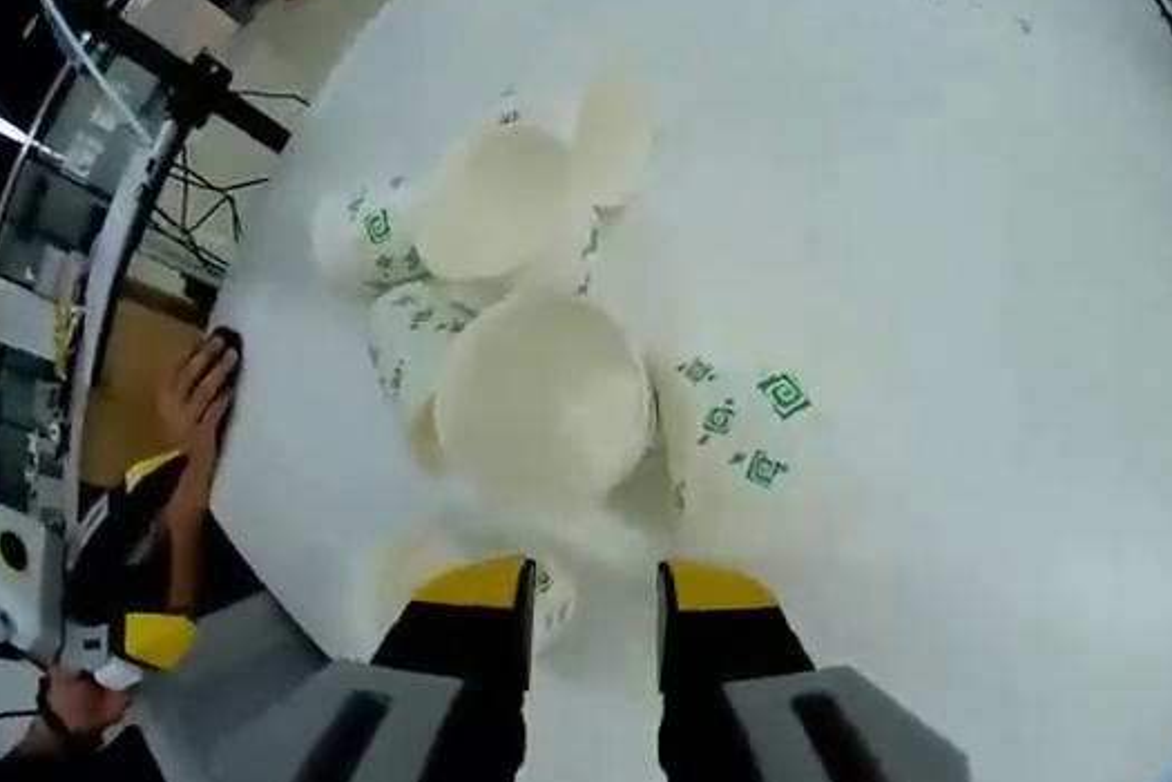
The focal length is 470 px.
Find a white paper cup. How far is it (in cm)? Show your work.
Position in the image: (541, 398)
Opposite edges: (468, 329), (620, 481)
Size in pixels = √((620 − 468)² + (481 − 329)²) = 215 px
True size ≈ 7.2 cm
Distance from the camera = focal length × true size / size in pixels = 470 × 7.2 / 215 = 15.7 cm
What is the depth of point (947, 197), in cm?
18.6
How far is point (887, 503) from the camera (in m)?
0.164
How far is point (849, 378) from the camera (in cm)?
18.6
